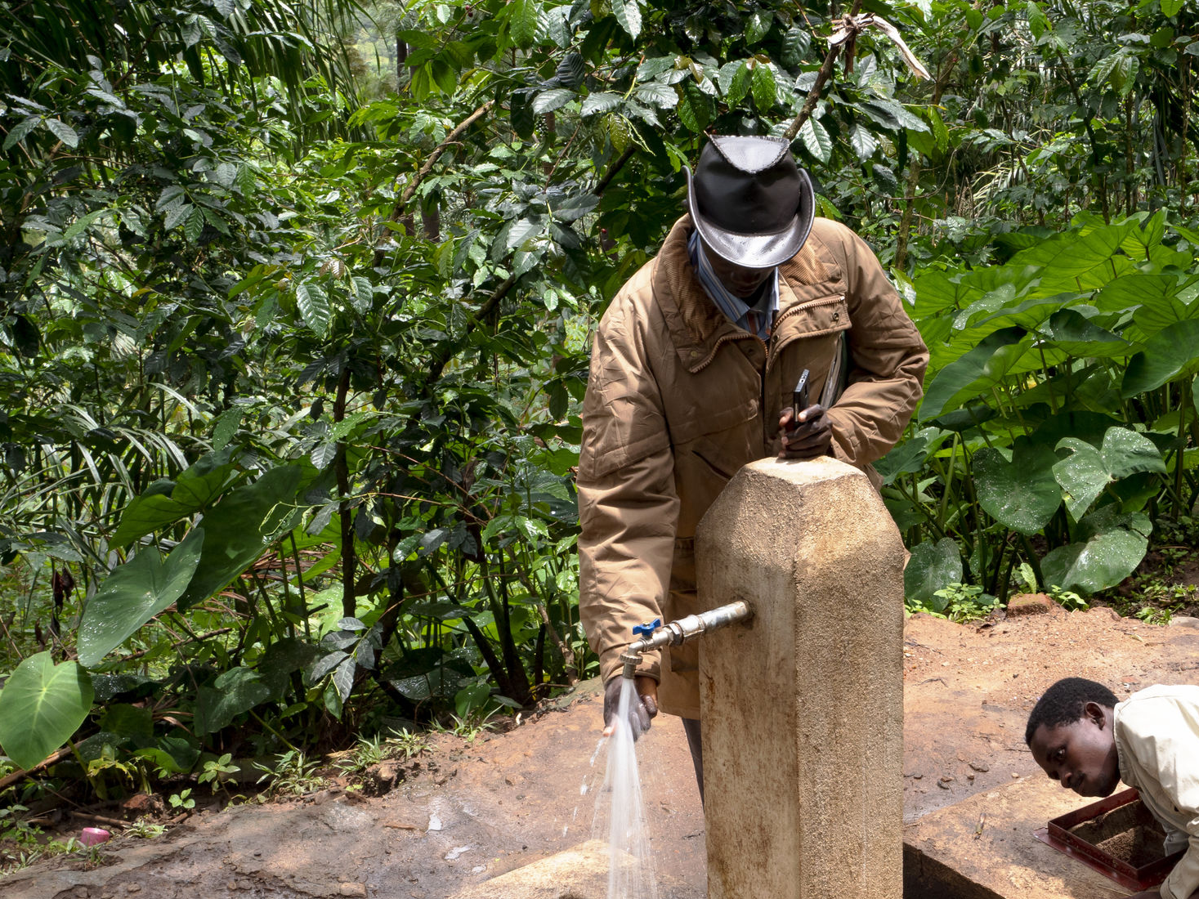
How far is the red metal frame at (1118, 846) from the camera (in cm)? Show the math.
Edge pixels: (1086, 805), (1147, 889)
Actual size ≈ 24.7 cm
Size in the image = √((1147 - 1086)² + (889 - 805)²) = 104 px
Focal length ≈ 1430 px
Distance = focal length × actual size / size in the image = 1430 × 24.7 / 104 = 339.6 cm
